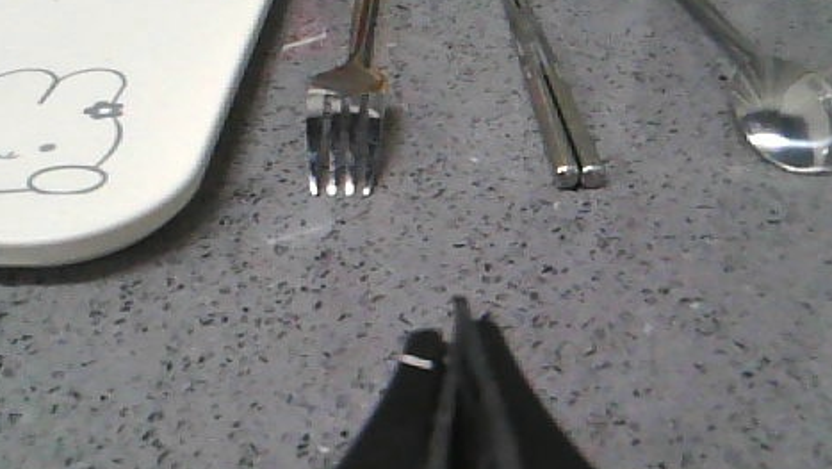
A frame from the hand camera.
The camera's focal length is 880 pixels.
How far is it, along the gripper's heading, from the fingertips to the fork handle located at (366, 6), in millimetres? Roughly is fine. Write numbers in words.
Answer: Two hundred forty-three millimetres
How far is it, along the gripper's heading, from the fingertips to the slim silver utensil located at (793, 116), in millimetres? Roughly is fine. Write numbers in words.
Answer: One hundred sixty-five millimetres
How far is it, along the gripper's heading, from the fingertips to the tray located at (68, 27), in millimetres? Roughly is fine. Write numbers in words.
Answer: Two hundred nineteen millimetres
Where is the fork handle located at (366, 6) vertically relative to where my hand is pointing, in the wrist camera image, in millimetres? Roughly is fine. Write numbers in words.
Answer: Up by five millimetres
Where's the fork handle located at (366, 6) relative to the claw, left or right?
Answer: Left
